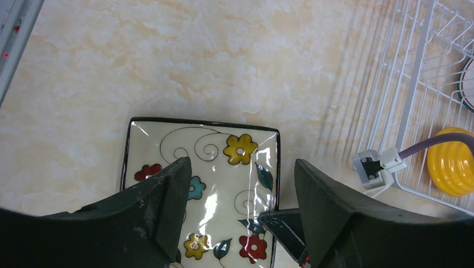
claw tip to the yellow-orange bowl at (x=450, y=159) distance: 44 centimeters
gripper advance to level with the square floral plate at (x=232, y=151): 13 centimeters
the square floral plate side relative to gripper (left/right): left
